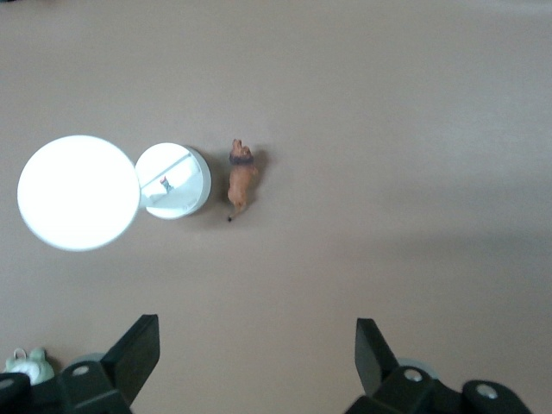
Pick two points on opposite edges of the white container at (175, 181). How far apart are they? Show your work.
Actual span ≈ 11.6 cm
Edges: (170, 143), (179, 217)
Span in pixels = √((179 - 170)² + (217 - 143)²) = 75 px
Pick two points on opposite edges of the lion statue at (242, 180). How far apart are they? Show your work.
Actual span ≈ 3.7 cm
Edges: (228, 180), (253, 181)
Span in pixels = √((253 - 228)² + (181 - 180)²) = 25 px
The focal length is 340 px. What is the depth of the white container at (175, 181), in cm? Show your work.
Depth = focal length · actual span / span in pixels = 340 · 11.6 / 75 = 52.6 cm
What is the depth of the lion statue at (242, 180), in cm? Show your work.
Depth = focal length · actual span / span in pixels = 340 · 3.7 / 25 = 50.3 cm
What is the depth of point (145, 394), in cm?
61.0
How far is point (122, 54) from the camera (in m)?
0.549
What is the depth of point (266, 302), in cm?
55.6
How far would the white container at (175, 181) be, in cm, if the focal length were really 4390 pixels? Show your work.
Depth = focal length · actual span / span in pixels = 4390 · 11.6 / 75 = 679.0 cm
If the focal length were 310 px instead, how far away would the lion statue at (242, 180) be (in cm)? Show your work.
Depth = focal length · actual span / span in pixels = 310 · 3.7 / 25 = 45.9 cm
